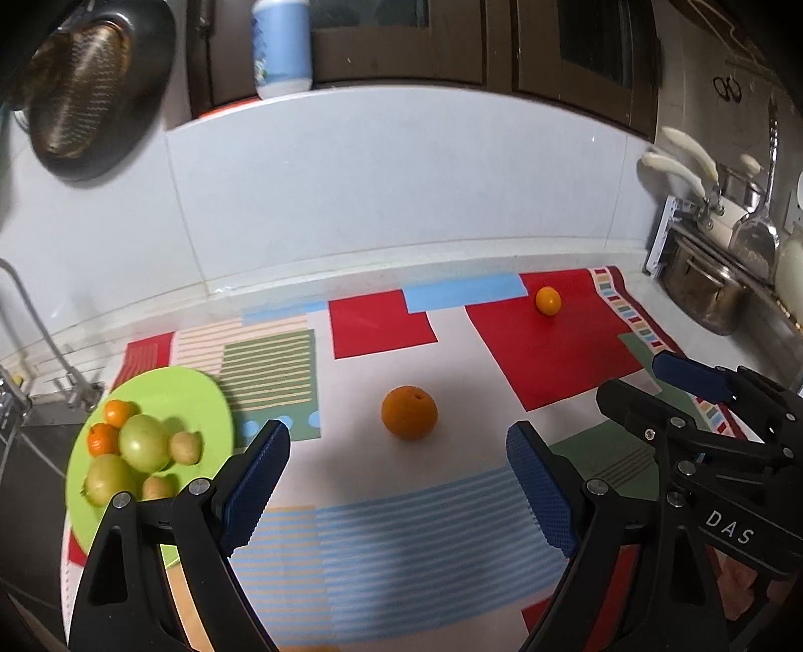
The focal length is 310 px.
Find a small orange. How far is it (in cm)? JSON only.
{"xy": [547, 300], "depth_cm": 32.6}
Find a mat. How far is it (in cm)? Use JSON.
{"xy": [382, 527], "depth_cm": 17.7}
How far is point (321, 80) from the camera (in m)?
0.249
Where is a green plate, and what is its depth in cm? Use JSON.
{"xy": [201, 401], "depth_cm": 23.4}
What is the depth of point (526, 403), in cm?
24.9
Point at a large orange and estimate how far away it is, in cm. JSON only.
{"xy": [408, 413], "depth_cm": 21.2}
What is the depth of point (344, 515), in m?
0.182
